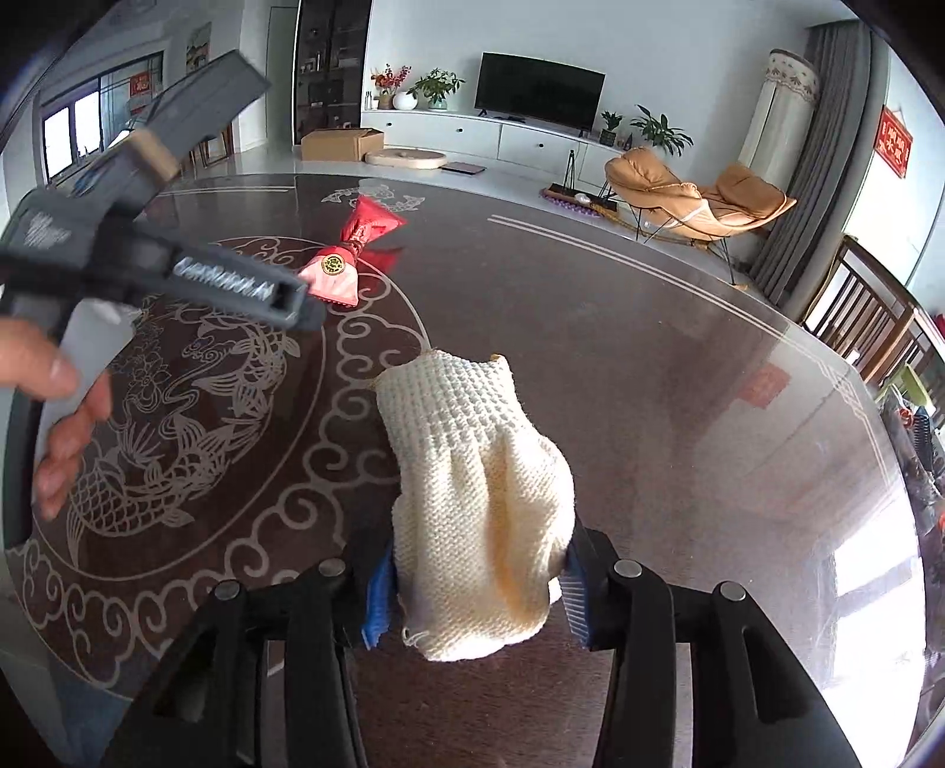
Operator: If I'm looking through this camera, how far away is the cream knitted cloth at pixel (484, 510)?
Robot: 9.6 centimeters
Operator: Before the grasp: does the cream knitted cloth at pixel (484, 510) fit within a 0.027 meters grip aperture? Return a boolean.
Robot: False
